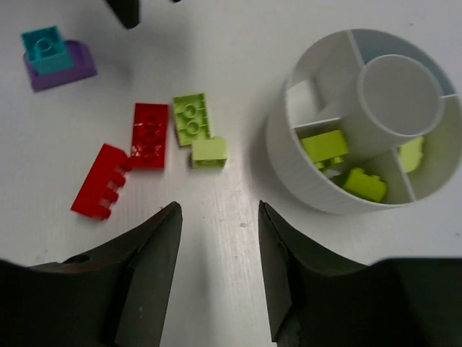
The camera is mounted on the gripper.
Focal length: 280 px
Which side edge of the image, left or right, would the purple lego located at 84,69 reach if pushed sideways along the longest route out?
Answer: Right
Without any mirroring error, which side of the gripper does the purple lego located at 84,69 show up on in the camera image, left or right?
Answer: Left
